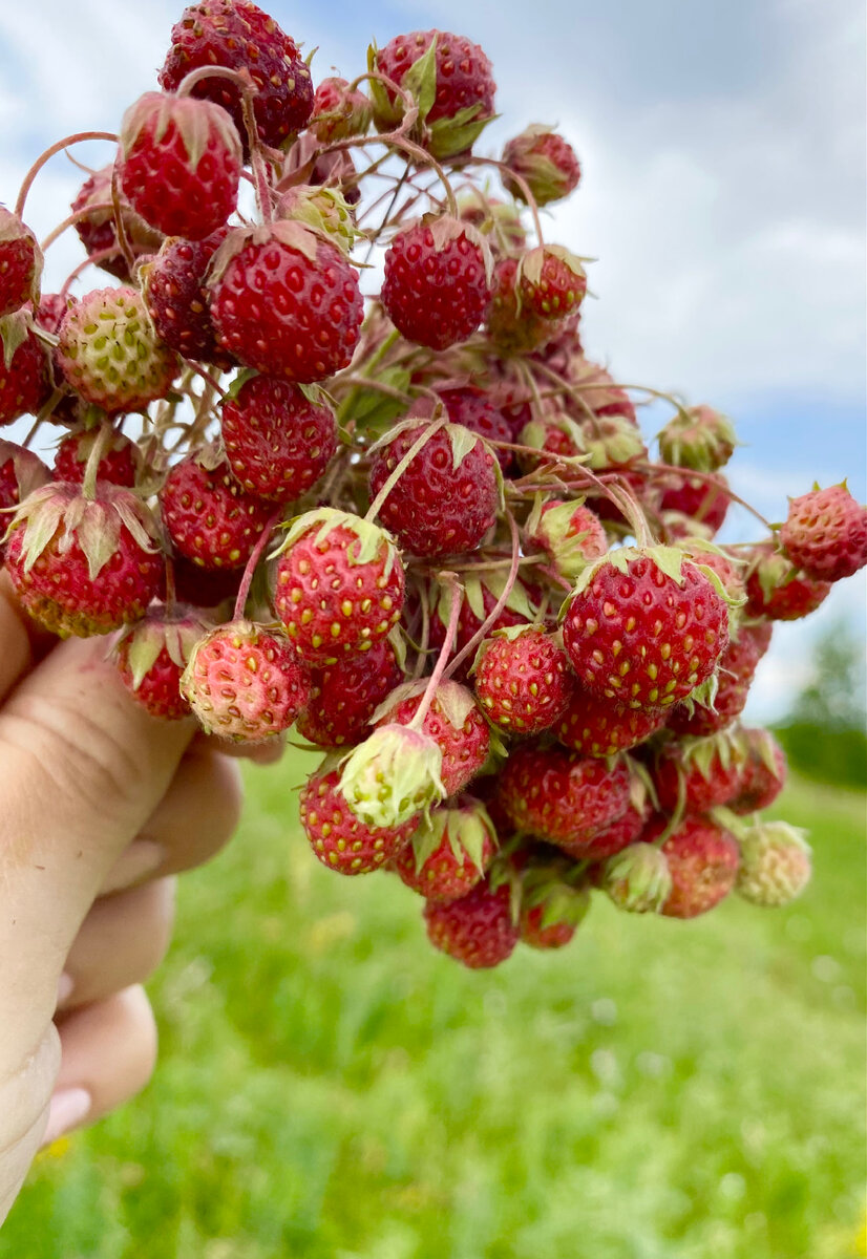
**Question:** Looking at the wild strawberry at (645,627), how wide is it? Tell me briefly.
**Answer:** Best guess: 17 mm.

